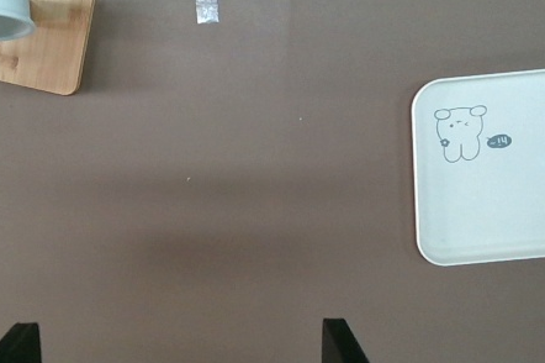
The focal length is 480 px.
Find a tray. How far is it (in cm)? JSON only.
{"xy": [511, 145], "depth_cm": 54.7}
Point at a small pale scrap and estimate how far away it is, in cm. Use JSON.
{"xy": [206, 4], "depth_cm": 53.3}
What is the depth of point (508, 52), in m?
0.534
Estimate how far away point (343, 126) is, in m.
0.549
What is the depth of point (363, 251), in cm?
56.9
